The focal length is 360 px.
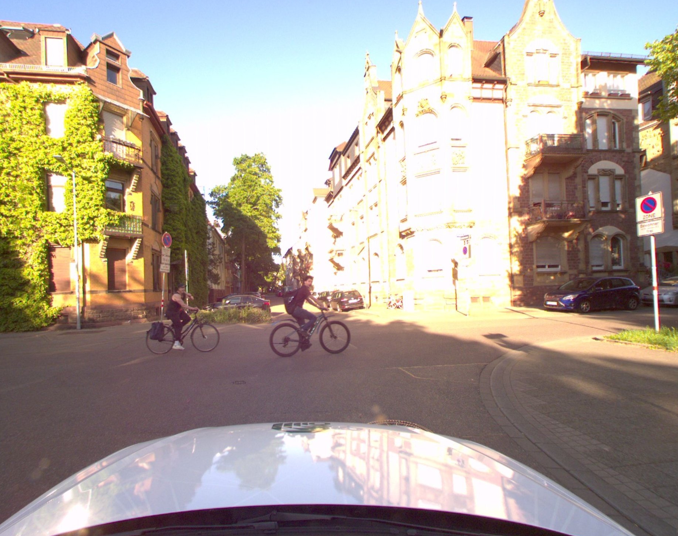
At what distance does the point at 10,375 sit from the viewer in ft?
20.8

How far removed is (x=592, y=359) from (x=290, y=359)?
5.63 metres

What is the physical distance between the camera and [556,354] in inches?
305

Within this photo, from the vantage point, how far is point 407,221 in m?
21.4

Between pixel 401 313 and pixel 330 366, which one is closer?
pixel 330 366

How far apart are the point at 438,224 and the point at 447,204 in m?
1.10

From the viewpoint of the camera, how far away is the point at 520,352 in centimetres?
824

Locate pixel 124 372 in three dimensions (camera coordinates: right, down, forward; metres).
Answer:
(-4.11, 1.97, 6.32)

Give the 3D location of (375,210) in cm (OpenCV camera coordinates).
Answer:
(254, -418, 2754)

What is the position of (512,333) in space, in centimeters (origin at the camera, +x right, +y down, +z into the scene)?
(482, 186, 1075)

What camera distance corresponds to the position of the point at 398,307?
23624mm

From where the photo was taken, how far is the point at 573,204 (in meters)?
21.0

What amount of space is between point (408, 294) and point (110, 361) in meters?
16.6

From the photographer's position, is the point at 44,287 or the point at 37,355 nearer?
the point at 37,355

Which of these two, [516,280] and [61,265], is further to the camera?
[516,280]

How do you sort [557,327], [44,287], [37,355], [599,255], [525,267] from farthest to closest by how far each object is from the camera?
[599,255] > [525,267] > [44,287] > [557,327] > [37,355]

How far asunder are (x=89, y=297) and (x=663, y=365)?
1890 cm

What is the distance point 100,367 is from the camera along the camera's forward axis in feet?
22.2

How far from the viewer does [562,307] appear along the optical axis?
58.1ft

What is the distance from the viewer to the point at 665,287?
63.7ft

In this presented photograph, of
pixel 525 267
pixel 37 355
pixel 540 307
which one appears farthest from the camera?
pixel 525 267

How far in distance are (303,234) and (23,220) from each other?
54410 mm

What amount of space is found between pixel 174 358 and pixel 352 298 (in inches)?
679
